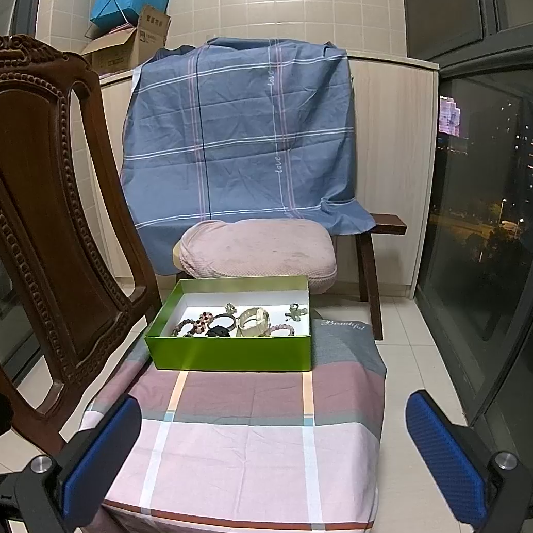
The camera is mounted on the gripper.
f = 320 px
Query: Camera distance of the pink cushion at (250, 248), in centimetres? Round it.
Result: roughly 76 centimetres
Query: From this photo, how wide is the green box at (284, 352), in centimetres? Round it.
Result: roughly 31 centimetres
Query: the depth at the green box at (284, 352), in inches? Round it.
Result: roughly 19 inches
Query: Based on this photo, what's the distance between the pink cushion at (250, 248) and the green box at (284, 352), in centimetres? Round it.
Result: roughly 36 centimetres
